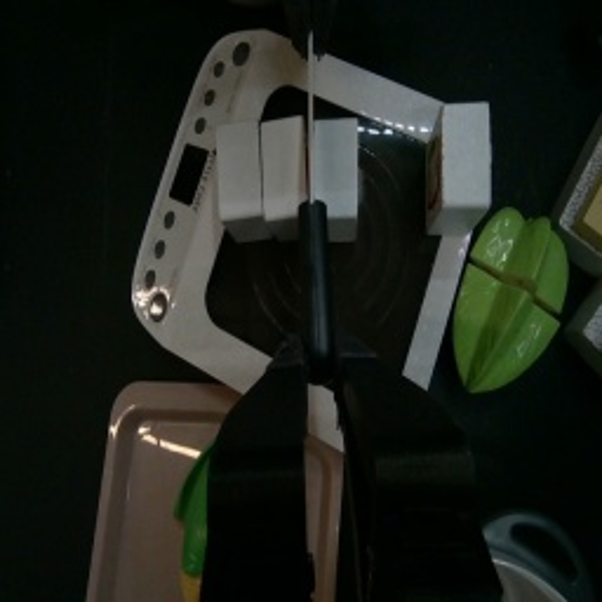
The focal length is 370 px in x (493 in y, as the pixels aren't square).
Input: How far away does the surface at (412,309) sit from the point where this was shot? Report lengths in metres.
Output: 0.176 m.
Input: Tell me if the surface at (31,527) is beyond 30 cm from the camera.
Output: No.
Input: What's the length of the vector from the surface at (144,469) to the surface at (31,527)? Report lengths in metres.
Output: 0.072 m.
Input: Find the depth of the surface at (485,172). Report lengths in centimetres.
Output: 14.4 cm.
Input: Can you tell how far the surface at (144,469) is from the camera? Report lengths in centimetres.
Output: 21.5 cm.
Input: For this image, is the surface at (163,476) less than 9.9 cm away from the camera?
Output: No.
